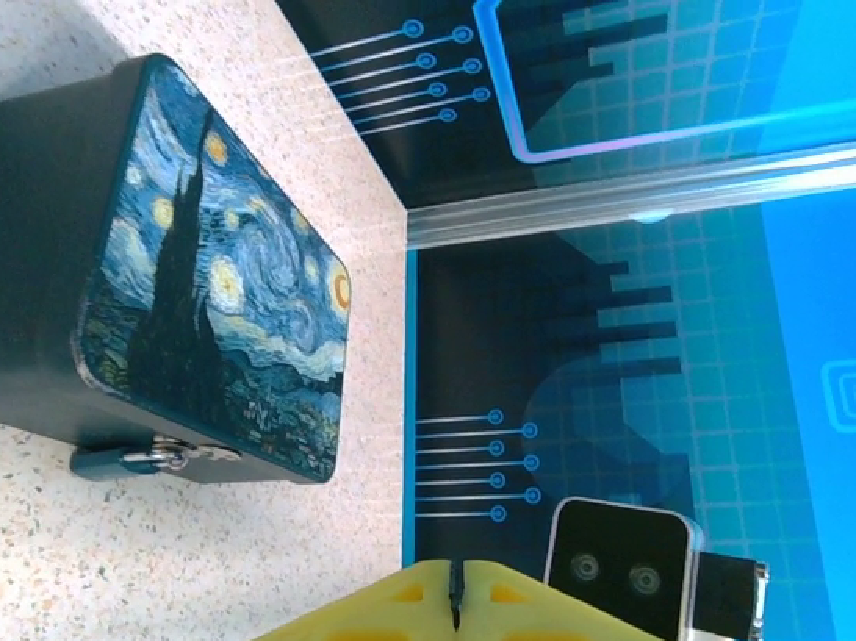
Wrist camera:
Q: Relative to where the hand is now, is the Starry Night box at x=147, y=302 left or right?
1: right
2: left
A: 2: left
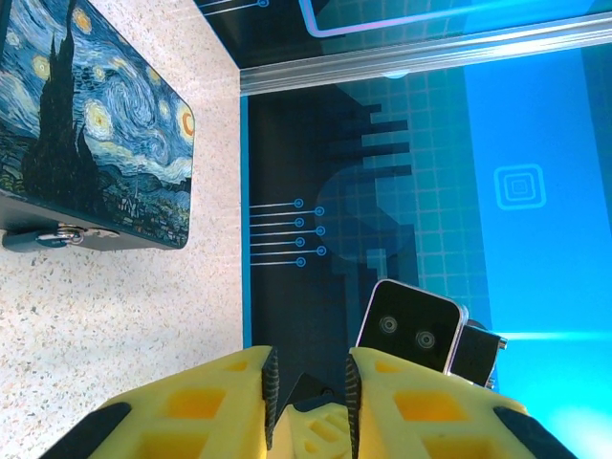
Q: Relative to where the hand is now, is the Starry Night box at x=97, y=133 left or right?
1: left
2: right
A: 1: left
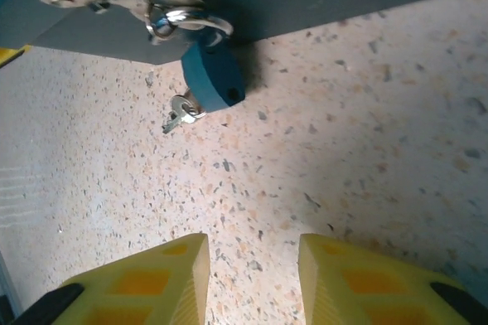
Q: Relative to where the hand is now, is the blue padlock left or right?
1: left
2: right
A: 1: left
